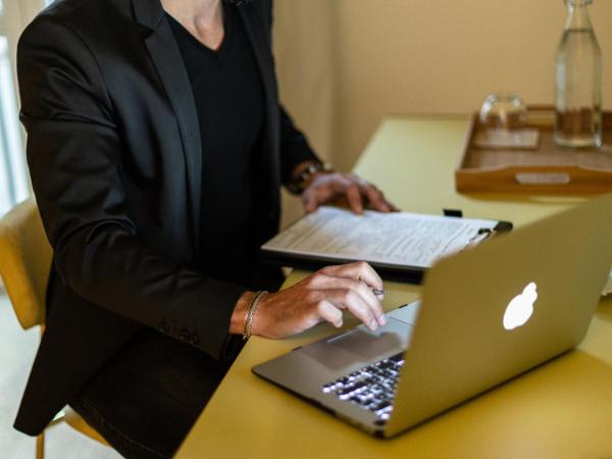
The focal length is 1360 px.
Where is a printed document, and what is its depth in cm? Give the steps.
Position in the image: (378, 237)
Edge pixels: (262, 247), (497, 222)
Apparent span = sqrt((497 - 262)^2 + (247 - 222)^2) = 236 px
Physical span: about 31.5 cm
Distance from the camera = focal length * physical span / apparent span = 1360 * 31.5 / 236 = 181.5 cm
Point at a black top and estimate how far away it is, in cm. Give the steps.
Position in the image: (227, 146)
Edge pixels: (223, 5), (234, 281)
Apparent span = sqrt((234 - 223)^2 + (281 - 5)^2) = 276 px
Physical span: about 40.6 cm
Distance from the camera = focal length * physical span / apparent span = 1360 * 40.6 / 276 = 200.1 cm
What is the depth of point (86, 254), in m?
1.68
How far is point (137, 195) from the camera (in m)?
1.86
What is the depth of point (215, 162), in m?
1.97
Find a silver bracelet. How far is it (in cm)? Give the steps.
Position in the image: (252, 312)
Edge pixels: (243, 339), (261, 290)
Apparent span = sqrt((261 - 243)^2 + (339 - 290)^2) = 52 px
Physical span: about 6.1 cm
Distance from the camera = focal length * physical span / apparent span = 1360 * 6.1 / 52 = 159.5 cm
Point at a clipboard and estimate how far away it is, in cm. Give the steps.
Position in the image: (383, 266)
Edge pixels: (260, 252), (511, 227)
Apparent span = sqrt((511 - 260)^2 + (252 - 227)^2) = 252 px
Physical span: about 32.9 cm
Distance from the camera = focal length * physical span / apparent span = 1360 * 32.9 / 252 = 177.6 cm
